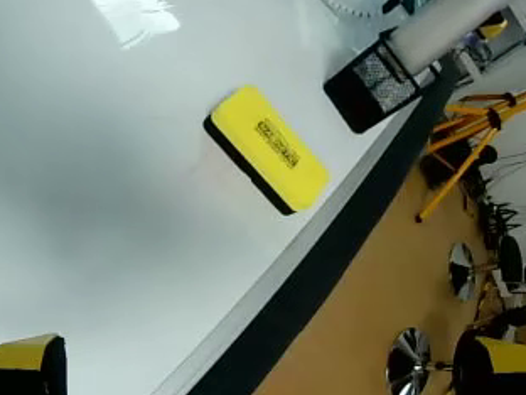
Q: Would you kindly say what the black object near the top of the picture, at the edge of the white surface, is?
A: A black mesh holder
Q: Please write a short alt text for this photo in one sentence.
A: A yellow and black eraser lies on a glossy white surface beside a black mesh holder, with an orange-yellow tripod in the background.
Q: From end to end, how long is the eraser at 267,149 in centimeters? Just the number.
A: 11.3
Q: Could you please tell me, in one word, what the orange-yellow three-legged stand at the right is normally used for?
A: Supporting
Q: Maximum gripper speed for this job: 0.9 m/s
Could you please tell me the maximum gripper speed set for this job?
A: 0.9 m/s
